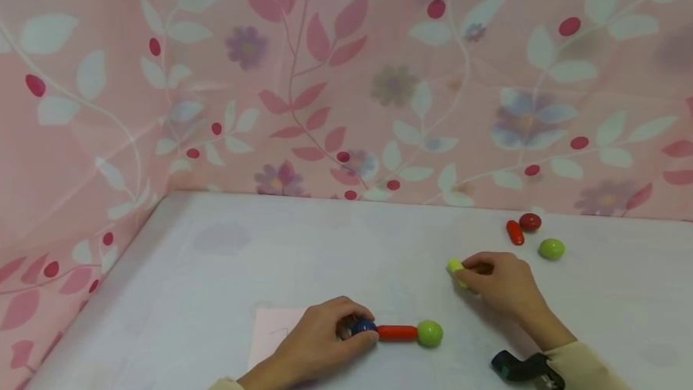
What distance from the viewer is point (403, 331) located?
0.47 m

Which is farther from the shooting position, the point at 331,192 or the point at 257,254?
the point at 331,192

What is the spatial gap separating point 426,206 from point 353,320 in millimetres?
320

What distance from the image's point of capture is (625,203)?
659 mm

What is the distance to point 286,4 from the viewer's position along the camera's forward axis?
0.50 metres

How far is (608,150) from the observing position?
1.958 feet

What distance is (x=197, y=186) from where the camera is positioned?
2.382ft

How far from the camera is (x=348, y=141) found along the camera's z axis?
0.64 metres

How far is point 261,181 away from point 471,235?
40.5 cm

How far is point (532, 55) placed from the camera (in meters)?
0.52

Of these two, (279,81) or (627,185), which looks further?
(627,185)

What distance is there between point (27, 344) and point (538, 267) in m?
0.72

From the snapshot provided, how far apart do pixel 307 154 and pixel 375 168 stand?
12.6cm

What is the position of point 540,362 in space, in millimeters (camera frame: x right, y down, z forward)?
(228, 219, 428)

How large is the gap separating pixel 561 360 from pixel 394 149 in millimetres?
404

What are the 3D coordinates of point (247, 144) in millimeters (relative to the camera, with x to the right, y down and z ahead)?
(-176, -99, 633)

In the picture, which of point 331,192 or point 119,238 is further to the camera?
point 331,192

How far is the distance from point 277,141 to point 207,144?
0.14 meters

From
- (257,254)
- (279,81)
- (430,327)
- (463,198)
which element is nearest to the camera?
(430,327)

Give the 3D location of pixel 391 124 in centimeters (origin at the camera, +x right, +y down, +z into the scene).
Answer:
(7.4, -13.0, 60.9)

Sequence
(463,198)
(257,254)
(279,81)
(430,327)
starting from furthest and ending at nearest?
(463,198), (257,254), (279,81), (430,327)

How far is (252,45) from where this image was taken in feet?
1.78

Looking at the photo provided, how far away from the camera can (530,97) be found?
0.56m
